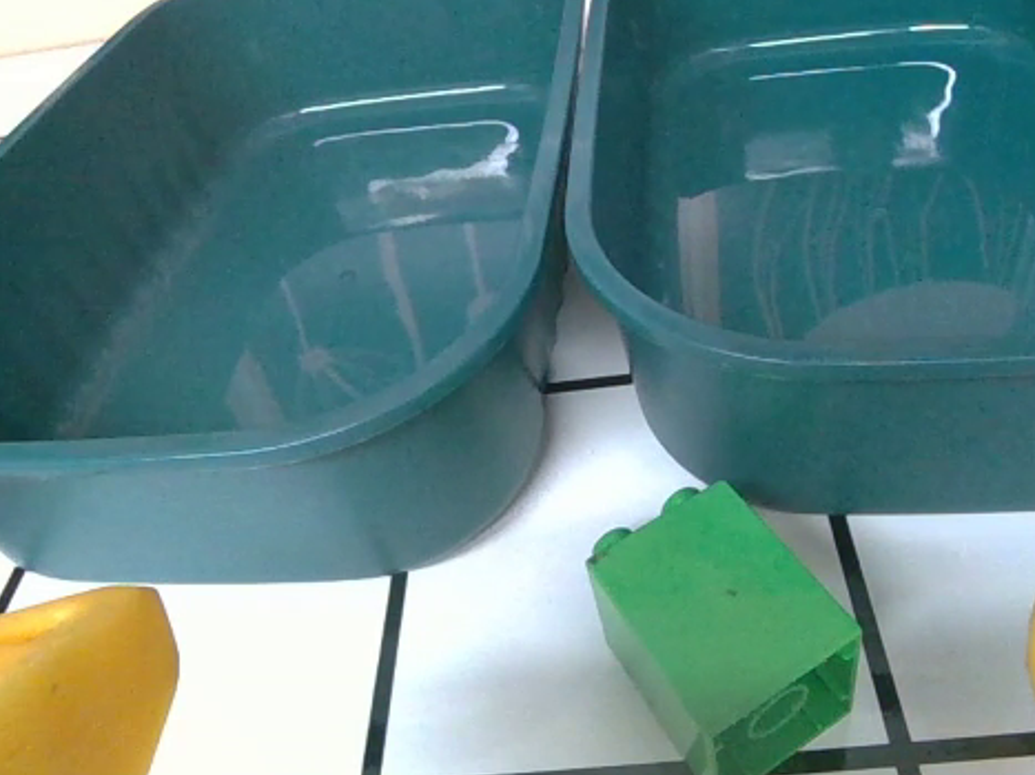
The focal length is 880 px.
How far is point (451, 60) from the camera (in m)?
0.356
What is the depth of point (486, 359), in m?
0.161
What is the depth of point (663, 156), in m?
0.308
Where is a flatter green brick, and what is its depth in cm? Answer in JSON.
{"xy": [736, 647], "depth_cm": 14.5}
